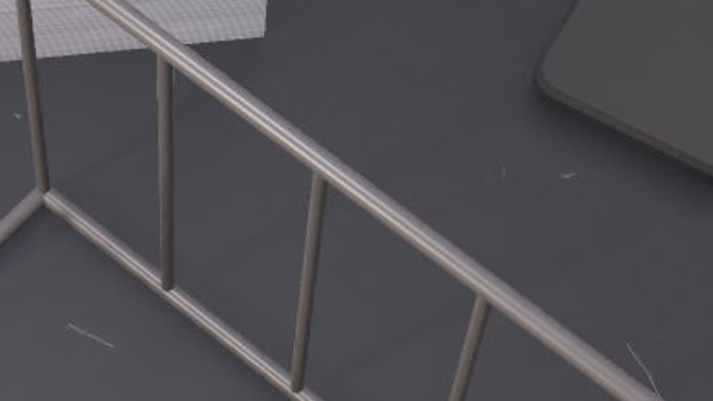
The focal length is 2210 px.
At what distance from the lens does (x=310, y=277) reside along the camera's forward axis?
1.749ft

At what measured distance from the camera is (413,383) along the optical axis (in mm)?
604

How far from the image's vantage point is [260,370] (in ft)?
1.958

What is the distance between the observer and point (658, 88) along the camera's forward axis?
25.41 inches
